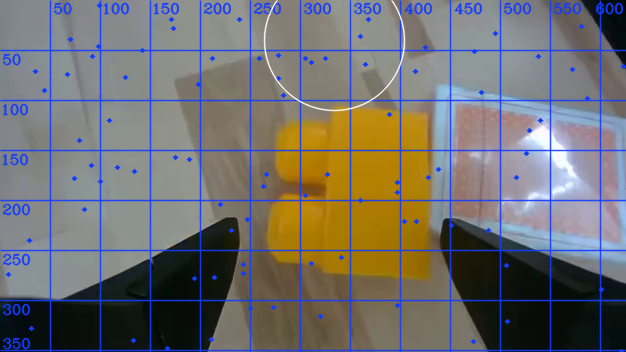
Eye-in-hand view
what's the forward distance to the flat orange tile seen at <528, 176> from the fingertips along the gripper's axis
approx. 40 mm
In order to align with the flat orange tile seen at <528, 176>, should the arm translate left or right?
right
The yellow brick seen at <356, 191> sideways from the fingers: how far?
5 mm right
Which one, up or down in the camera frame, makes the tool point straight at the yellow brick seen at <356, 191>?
up
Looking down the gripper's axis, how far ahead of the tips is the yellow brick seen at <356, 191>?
approx. 14 mm
